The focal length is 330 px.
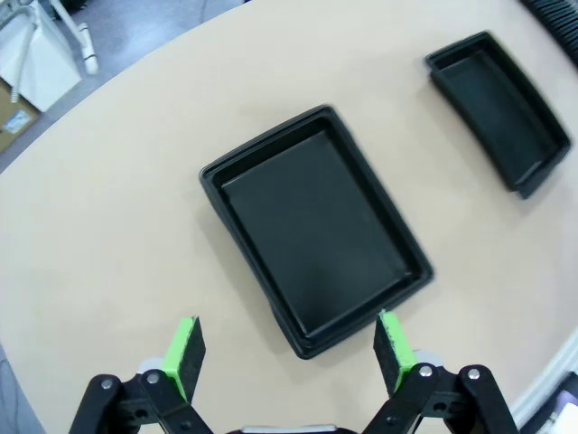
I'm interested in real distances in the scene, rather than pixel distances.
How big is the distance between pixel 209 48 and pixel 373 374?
392mm

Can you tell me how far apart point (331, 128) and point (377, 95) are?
79mm

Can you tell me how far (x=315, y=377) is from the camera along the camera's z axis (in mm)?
279

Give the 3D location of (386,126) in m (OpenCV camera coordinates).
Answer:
(0.101, -0.099, 0.320)

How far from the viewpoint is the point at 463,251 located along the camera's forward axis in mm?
299

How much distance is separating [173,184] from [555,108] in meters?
0.51

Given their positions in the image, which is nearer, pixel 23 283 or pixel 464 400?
pixel 464 400

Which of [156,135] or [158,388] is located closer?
[158,388]

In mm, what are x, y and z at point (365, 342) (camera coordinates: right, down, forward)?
(71, 112, 285)

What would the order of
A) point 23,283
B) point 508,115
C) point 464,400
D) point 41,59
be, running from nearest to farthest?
1. point 464,400
2. point 23,283
3. point 508,115
4. point 41,59

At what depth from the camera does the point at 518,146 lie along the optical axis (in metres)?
0.32

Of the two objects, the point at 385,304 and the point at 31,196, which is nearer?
the point at 385,304

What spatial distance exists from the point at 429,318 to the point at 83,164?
0.40m

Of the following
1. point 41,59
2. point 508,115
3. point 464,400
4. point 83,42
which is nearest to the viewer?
point 464,400

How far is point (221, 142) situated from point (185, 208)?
0.246 feet

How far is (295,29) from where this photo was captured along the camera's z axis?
34.2 centimetres

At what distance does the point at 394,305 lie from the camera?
0.26 m

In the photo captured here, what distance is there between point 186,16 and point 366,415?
1.80m

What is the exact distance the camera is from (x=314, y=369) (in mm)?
280

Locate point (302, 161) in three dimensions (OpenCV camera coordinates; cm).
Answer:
(1.4, -5.8, 31.0)

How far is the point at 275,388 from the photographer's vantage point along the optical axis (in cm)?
27.7

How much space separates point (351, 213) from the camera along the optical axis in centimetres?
30.3

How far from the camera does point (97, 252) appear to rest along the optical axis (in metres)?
0.30
